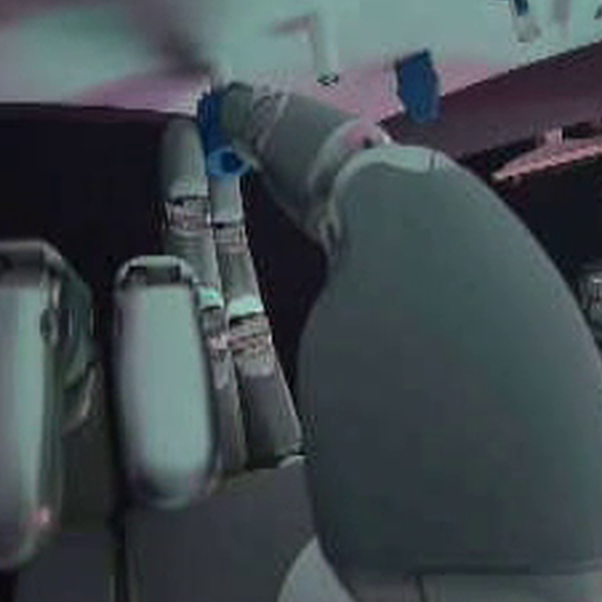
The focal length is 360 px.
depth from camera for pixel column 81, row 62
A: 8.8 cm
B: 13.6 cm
A

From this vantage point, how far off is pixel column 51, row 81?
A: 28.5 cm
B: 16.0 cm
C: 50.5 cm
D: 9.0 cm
D

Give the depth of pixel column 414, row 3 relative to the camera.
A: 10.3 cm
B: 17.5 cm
A

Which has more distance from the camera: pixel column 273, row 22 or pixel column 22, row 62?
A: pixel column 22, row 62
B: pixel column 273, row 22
B

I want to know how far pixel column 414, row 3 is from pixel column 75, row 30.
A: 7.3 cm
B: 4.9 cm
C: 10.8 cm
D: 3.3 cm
C

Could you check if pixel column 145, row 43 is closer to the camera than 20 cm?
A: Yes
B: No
A

